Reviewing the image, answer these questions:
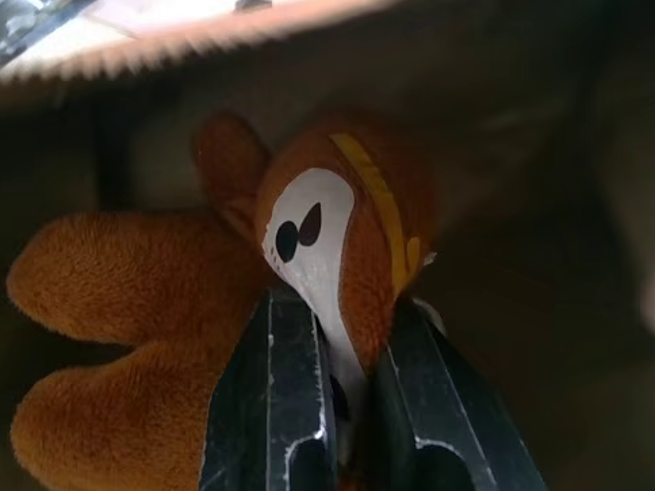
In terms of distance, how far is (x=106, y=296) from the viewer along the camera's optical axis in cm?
10.9

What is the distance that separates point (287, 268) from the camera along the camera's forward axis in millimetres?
81

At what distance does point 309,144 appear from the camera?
90 millimetres

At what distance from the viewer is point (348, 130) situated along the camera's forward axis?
87mm

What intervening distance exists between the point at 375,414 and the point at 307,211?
0.03 metres

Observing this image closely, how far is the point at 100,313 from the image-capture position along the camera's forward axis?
0.11 meters

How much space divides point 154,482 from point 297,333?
0.173 feet

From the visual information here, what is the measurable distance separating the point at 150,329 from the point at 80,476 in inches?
1.22

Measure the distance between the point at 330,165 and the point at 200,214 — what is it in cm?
5.1

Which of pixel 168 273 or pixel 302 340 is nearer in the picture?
pixel 302 340

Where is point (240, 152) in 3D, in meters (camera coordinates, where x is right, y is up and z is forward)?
(-0.022, 0.023, 0.132)

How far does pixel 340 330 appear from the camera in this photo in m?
0.07

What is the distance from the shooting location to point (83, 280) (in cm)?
10.9

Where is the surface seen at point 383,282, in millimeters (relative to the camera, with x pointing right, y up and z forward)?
(7, -5, 73)

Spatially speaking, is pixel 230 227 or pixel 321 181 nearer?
pixel 321 181

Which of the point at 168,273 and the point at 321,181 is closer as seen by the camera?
the point at 321,181

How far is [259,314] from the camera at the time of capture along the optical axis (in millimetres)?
75

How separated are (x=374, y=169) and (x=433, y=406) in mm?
34

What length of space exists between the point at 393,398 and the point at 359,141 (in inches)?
1.55

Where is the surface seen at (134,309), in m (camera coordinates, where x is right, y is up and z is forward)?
(-0.041, -0.013, 0.110)

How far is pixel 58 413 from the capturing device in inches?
3.98
